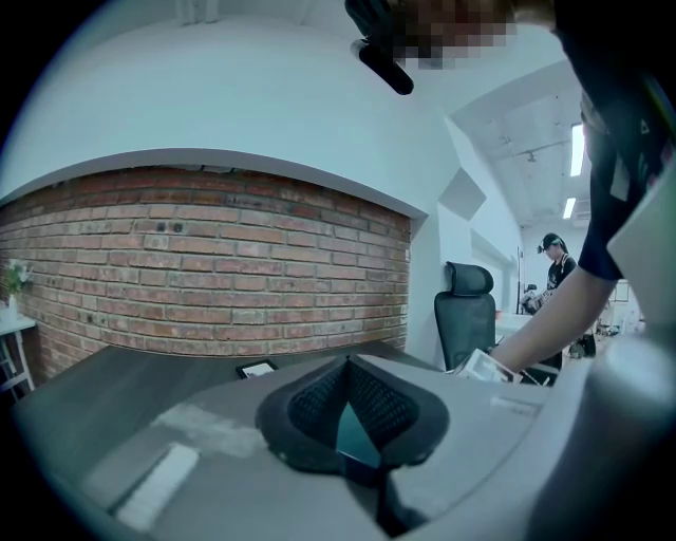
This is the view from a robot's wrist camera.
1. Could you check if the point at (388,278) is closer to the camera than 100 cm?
yes
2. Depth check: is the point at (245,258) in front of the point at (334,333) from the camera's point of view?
yes
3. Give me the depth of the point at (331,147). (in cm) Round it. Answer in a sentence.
The camera is separated from the point at (331,147) by 49 cm.
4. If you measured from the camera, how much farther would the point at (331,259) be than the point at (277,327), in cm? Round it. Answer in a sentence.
Behind the point at (277,327), at a greater camera distance, sits the point at (331,259), by 10 cm.
